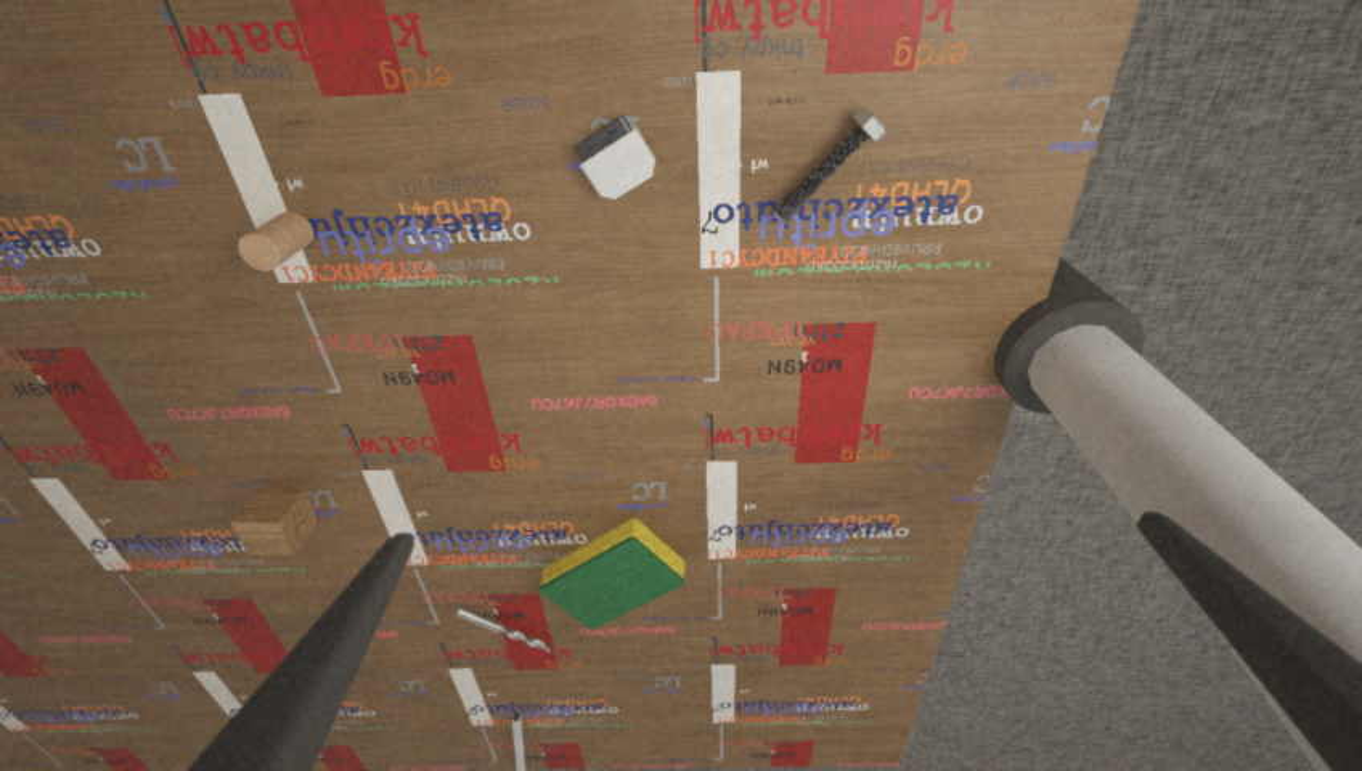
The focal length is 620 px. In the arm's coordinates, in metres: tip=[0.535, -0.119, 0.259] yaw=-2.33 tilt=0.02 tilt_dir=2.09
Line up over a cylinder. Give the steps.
Cylinder: at (275, 241)
Going straight down, the gripper lands at: (710, 116)
Error right in the image ≈ -0.255 m
Error up in the image ≈ -0.051 m
Image right, in the arm's axes = (cos(yaw), sin(yaw)) = (cos(-2.33), sin(-2.33)) = (-0.688, -0.725)
Image up, in the arm's axes = (-sin(yaw), cos(yaw)) = (0.725, -0.688)
Move = error right × image right + error up × image up = -0.255 × (-0.688, -0.725) + (-0.051) × (0.725, -0.688) = (0.138, 0.220) m
Goal = tip + move = (0.535, -0.119) + (0.138, 0.220) = (0.673, 0.101) m
Distance to move = √(0.138² + 0.220²) = 0.260 m
Lined up before the move (within 0.02 m)? 0.260 ≥ 0.02, so no
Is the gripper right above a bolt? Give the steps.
Bolt: at (831, 163)
Going straight down, the gripper lands at: (710, 116)
Error right in the image ≈ 0.069 m
Error up in the image ≈ -0.026 m
Image right, in the arm's axes = (cos(yaw), sin(yaw)) = (cos(-2.33), sin(-2.33)) = (-0.688, -0.725)
Image up, in the arm's axes = (-sin(yaw), cos(yaw)) = (0.725, -0.688)
Move = error right × image right + error up × image up = 0.069 × (-0.688, -0.725) + (-0.026) × (0.725, -0.688) = (-0.066, -0.032) m
Goal = tip + move = (0.535, -0.119) + (-0.066, -0.032) = (0.469, -0.151) m
Distance to move = √((-0.066)² + (-0.032)²) = 0.073 m
Lined up (within 0.02 m)? 0.073 ≥ 0.02, so no
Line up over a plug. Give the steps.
Plug: at (615, 158)
Going straight down, the gripper lands at: (710, 116)
Error right in the image ≈ -0.054 m
Error up in the image ≈ -0.018 m
Image right, in the arm's axes = (cos(yaw), sin(yaw)) = (cos(-2.33), sin(-2.33)) = (-0.688, -0.725)
Image up, in the arm's axes = (-sin(yaw), cos(yaw)) = (0.725, -0.688)
Move = error right × image right + error up × image up = -0.054 × (-0.688, -0.725) + (-0.018) × (0.725, -0.688) = (0.024, 0.052) m
Goal = tip + move = (0.535, -0.119) + (0.024, 0.052) = (0.559, -0.067) m
Distance to move = √(0.024² + 0.052²) = 0.057 m
Lined up before the move (within 0.02 m)? 0.057 ≥ 0.02, so no
